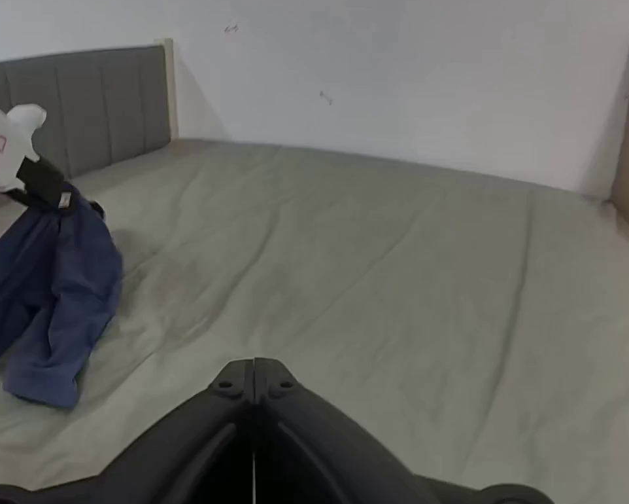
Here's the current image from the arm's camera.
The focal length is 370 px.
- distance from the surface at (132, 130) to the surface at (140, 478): 1.219m
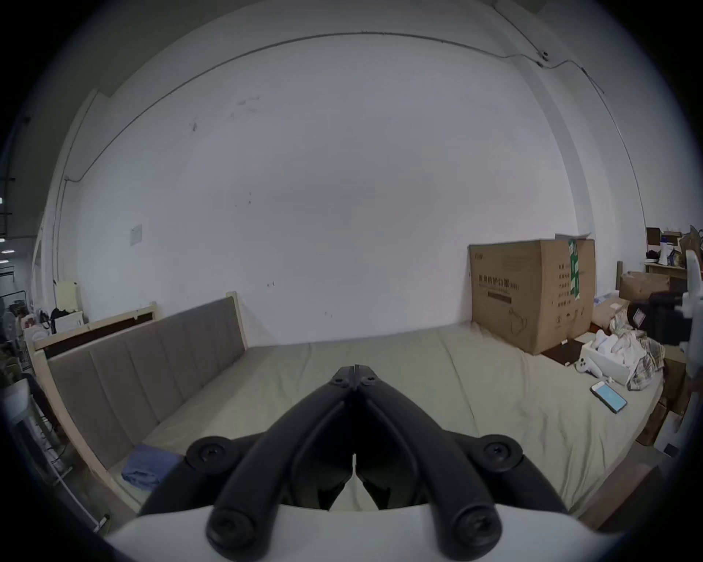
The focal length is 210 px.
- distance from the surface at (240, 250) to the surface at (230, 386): 0.820m
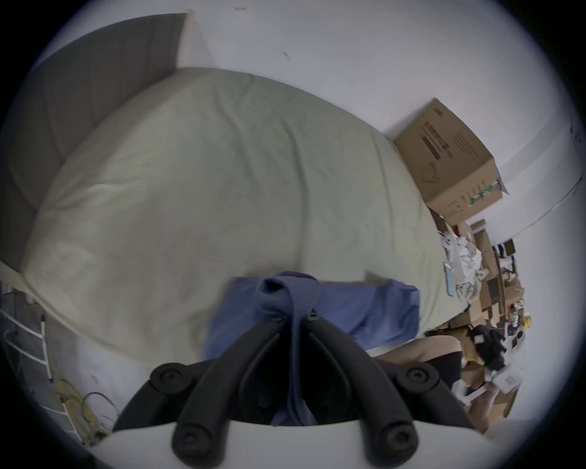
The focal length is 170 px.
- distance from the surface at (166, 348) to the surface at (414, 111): 1.546m
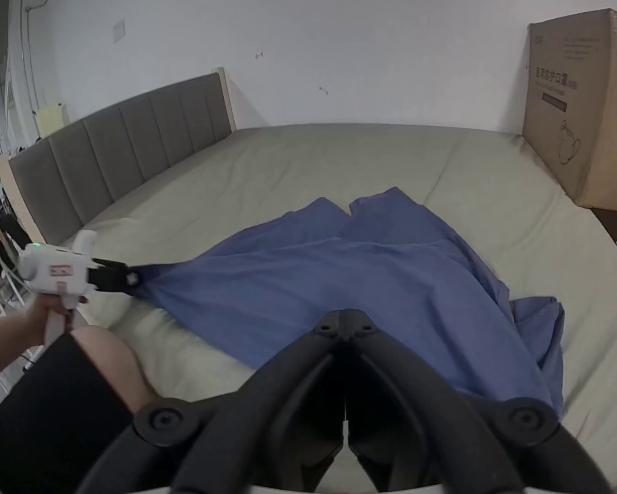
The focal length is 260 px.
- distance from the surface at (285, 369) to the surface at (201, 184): 0.829m
